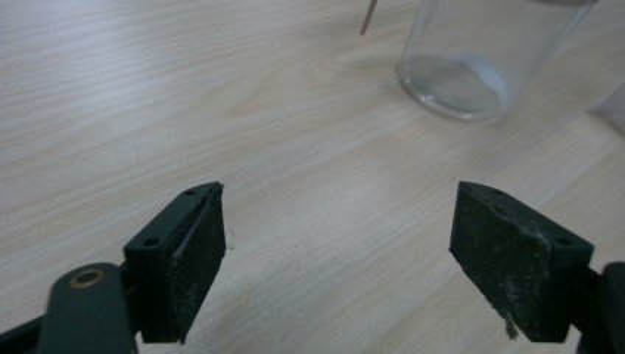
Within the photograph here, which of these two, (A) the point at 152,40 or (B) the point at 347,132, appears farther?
(A) the point at 152,40

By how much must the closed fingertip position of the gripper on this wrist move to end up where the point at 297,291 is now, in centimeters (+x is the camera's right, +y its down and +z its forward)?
(-1.6, 3.9, 1.6)

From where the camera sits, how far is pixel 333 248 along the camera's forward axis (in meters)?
0.14

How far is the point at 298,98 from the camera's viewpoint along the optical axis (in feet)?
0.65

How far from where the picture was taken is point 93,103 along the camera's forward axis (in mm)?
174

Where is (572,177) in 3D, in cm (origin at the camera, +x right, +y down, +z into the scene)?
(15.5, 0.0, 18.9)

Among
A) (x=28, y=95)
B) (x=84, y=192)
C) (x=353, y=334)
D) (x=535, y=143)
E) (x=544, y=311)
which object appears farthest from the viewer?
(x=535, y=143)

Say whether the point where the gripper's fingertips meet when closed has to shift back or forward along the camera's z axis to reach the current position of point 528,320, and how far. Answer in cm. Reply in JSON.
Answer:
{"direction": "back", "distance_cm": 4.4}

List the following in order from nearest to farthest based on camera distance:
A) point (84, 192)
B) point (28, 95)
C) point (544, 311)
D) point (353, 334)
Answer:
point (544, 311) → point (353, 334) → point (84, 192) → point (28, 95)

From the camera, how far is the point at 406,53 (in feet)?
0.70

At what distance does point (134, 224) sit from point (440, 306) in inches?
5.29

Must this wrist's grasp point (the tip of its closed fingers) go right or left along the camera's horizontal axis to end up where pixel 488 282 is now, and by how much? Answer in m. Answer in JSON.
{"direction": "right", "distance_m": 0.036}

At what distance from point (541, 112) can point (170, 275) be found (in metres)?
0.26

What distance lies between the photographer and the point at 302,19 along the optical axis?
25.5 cm

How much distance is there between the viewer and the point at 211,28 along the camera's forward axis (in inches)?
9.14

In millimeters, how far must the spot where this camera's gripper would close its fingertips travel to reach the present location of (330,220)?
40

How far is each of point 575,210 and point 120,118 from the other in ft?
0.82

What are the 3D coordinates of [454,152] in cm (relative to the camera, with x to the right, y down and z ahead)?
(8.4, -1.5, 18.9)

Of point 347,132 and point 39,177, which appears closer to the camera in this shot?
point 39,177

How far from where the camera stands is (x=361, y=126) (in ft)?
0.63

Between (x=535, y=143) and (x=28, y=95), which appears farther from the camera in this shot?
(x=535, y=143)

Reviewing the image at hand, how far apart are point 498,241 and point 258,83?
0.543 feet

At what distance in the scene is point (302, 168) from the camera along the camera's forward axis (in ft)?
0.55

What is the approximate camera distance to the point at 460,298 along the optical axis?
13.6 centimetres

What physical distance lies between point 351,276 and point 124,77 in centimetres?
17.3

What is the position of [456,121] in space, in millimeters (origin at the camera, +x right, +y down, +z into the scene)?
(92, -36, 205)

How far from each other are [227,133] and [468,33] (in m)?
0.14
